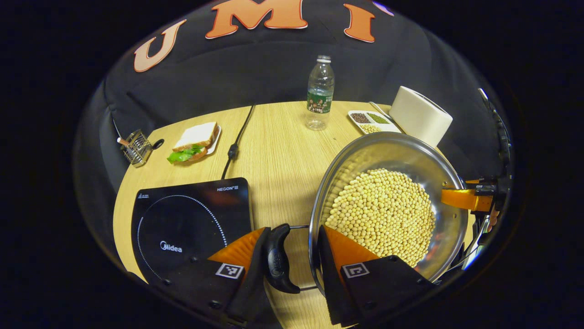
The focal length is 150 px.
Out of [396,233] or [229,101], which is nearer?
[396,233]

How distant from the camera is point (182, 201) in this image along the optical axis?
0.175 meters

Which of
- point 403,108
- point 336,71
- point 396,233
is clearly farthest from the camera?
point 336,71

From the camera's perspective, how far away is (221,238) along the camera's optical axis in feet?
0.473

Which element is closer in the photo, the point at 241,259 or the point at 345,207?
the point at 241,259

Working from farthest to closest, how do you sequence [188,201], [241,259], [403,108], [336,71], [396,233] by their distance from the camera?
[336,71]
[403,108]
[188,201]
[396,233]
[241,259]

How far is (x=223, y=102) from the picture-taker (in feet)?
1.609

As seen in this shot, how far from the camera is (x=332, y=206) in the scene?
0.565 ft

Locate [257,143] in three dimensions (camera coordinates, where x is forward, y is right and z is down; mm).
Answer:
(328, -79, -58)

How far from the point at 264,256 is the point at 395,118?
1.836 feet

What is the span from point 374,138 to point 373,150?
23mm

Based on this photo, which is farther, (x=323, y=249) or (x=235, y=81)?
(x=235, y=81)

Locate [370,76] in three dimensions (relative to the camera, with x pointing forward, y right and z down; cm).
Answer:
(42.7, 32.2, -41.3)

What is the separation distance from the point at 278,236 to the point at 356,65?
0.643 m

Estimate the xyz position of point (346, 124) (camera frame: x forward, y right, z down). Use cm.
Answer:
(39.6, 16.2, -14.1)

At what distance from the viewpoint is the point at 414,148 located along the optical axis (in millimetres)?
171

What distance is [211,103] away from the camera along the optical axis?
48.0 centimetres

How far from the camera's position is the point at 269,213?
21.0cm

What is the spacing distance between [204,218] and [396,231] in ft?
0.851

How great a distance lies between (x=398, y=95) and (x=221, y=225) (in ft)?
1.994

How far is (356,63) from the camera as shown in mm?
391

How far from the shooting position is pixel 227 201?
18.2 cm

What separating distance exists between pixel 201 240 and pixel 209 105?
56.9 centimetres
